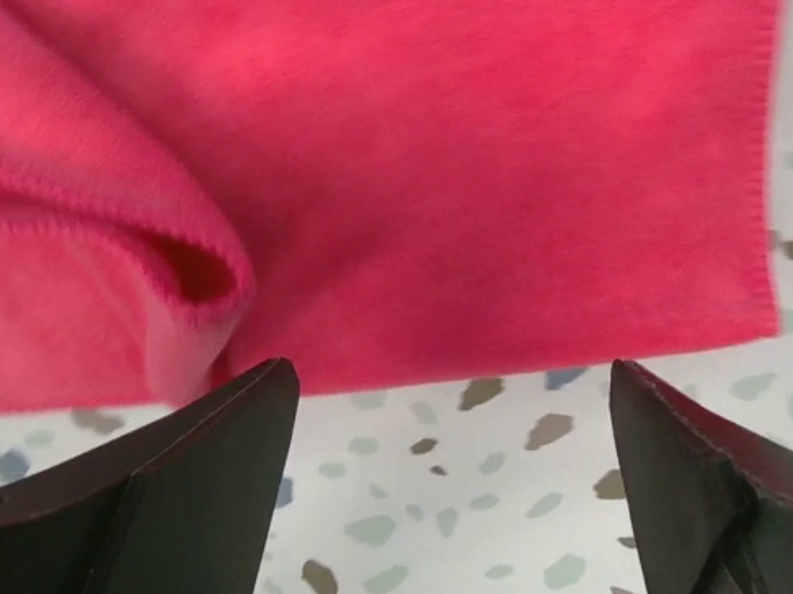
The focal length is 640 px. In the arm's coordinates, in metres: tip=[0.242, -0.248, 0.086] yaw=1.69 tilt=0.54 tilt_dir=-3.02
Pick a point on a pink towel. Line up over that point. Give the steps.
Pink towel: at (379, 128)
Spot straight below the gripper: (457, 291)
Offset right in the picture ≈ -0.023 m
Offset up in the picture ≈ 0.051 m
Picture right, in the arm's axes = (cos(yaw), sin(yaw)) = (cos(1.69), sin(1.69)) = (-0.119, 0.993)
Picture up, in the arm's axes = (-sin(yaw), cos(yaw)) = (-0.993, -0.119)
Move = offset right × picture right + offset up × picture up = -0.023 × (-0.119, 0.993) + 0.051 × (-0.993, -0.119) = (-0.048, -0.029) m
Target = tip + move = (0.242, -0.248) + (-0.048, -0.029) = (0.194, -0.277) m
Length of the move = √((-0.048)² + (-0.029)²) = 0.056 m
Lined up already (within 0.02 m)? 0.056 ≥ 0.02, so no
